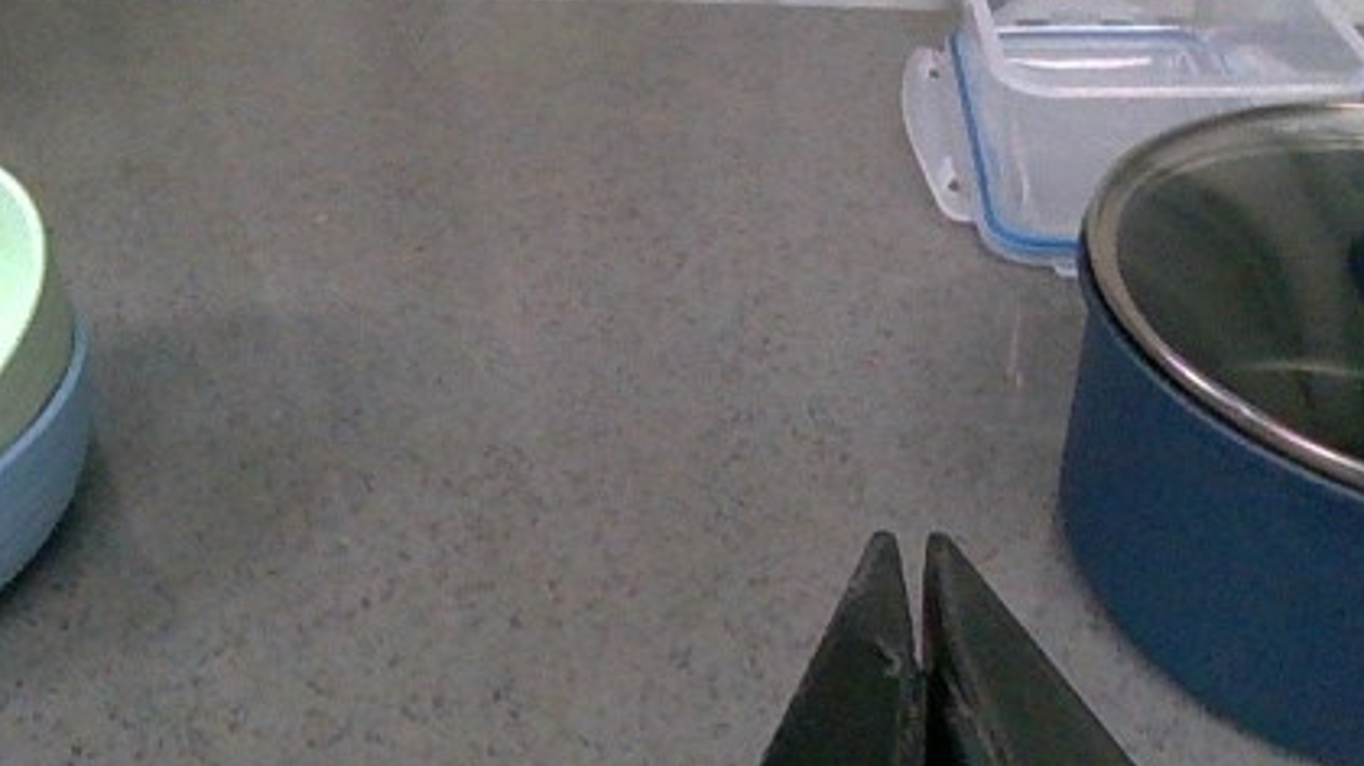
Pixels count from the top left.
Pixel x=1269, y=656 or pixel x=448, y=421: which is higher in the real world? Pixel x=1269, y=656
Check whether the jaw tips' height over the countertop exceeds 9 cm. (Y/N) Y
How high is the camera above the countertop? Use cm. 25.1 cm
